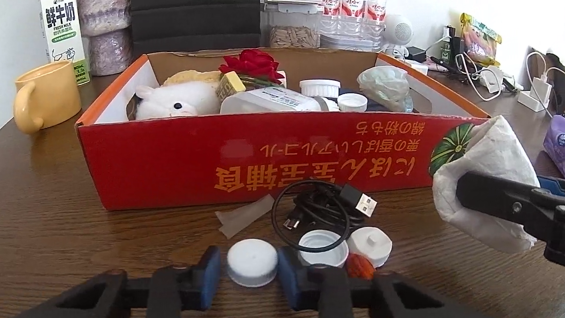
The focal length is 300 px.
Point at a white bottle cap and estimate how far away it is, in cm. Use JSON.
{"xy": [252, 267], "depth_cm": 14.6}
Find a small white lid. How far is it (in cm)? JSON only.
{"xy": [370, 244], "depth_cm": 16.9}
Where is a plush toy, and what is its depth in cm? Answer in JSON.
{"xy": [173, 102], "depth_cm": 23.9}
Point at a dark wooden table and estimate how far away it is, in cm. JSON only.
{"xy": [33, 201], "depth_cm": 21.6}
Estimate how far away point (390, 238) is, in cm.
18.7
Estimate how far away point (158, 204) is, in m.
0.21
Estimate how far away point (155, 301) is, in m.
0.07
